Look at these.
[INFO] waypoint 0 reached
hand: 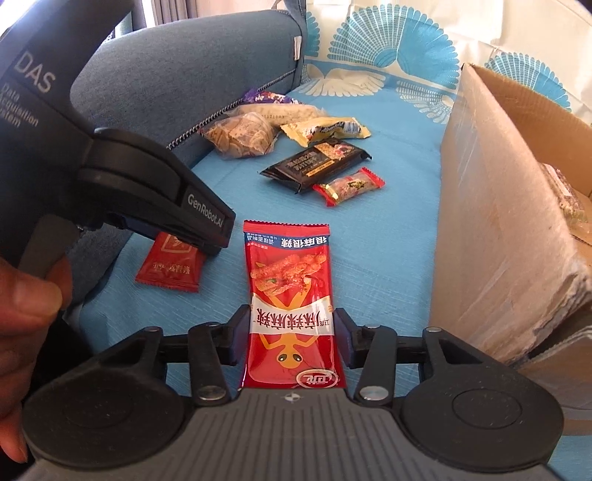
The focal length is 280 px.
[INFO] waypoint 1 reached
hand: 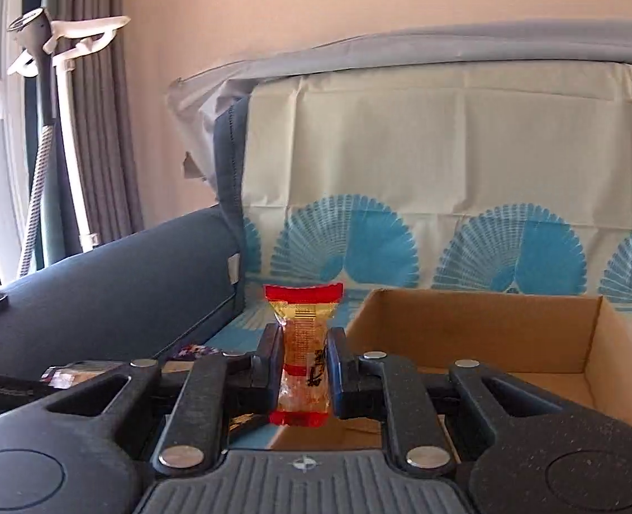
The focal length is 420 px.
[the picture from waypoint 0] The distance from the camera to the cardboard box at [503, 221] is 93 mm.
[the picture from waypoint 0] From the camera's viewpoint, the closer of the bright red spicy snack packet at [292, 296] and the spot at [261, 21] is the bright red spicy snack packet at [292, 296].
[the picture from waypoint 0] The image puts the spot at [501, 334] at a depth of 74 mm.
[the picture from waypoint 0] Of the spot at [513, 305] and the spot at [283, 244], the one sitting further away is the spot at [283, 244].
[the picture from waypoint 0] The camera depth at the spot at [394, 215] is 240 mm.
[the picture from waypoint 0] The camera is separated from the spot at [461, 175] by 183 mm.
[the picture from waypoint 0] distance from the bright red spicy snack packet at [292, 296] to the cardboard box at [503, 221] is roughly 114 mm
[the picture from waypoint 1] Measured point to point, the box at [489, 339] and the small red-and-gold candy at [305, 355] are 390 mm apart.
